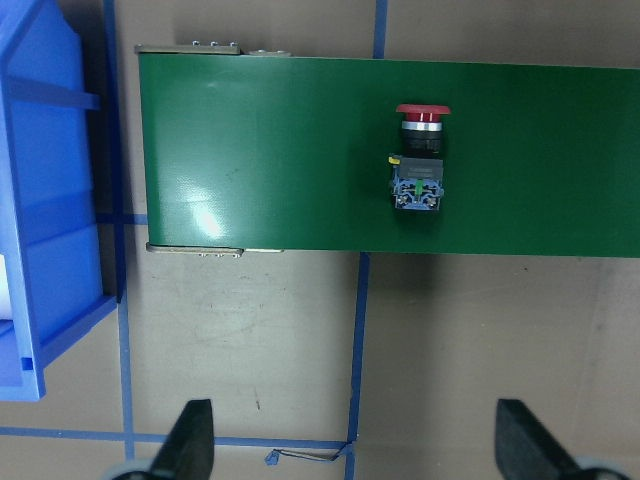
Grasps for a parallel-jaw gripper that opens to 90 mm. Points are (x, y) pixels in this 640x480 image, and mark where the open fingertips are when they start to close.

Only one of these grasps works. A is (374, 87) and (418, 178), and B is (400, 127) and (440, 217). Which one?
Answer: B

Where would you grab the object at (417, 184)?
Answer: [[374, 173], [453, 168]]

